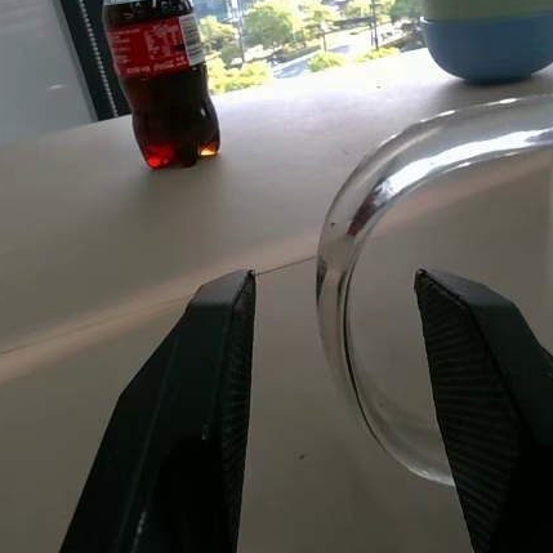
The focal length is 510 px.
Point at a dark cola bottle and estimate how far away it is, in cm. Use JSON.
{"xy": [160, 57], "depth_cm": 30.7}
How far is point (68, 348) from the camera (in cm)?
17.5
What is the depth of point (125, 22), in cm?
30.0
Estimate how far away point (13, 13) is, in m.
0.64
